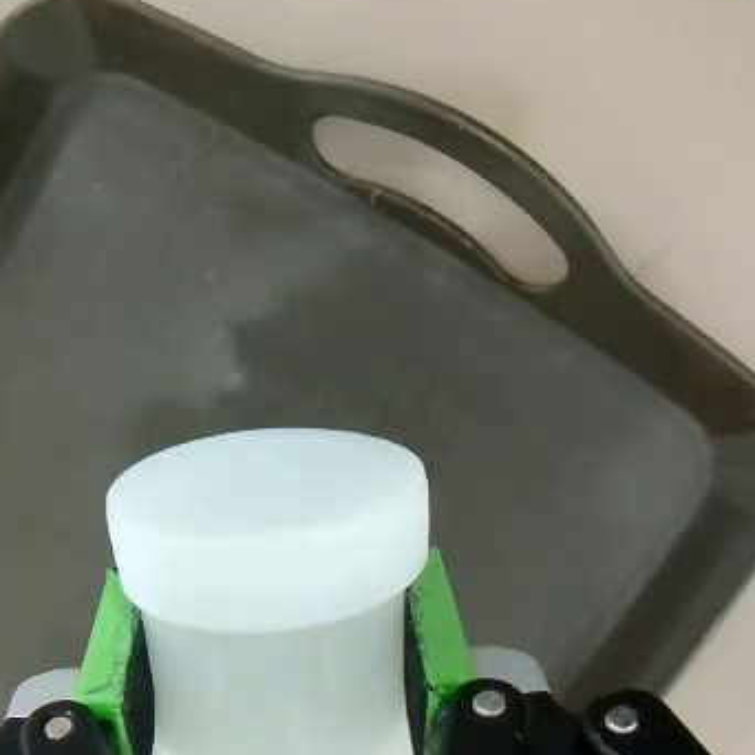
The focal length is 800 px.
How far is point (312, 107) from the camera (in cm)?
20.8
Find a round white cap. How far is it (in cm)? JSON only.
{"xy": [252, 530], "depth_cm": 11.6}
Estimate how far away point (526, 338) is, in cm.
23.1
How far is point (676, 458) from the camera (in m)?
0.23
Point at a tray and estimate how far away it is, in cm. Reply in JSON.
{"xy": [129, 266], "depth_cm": 24.4}
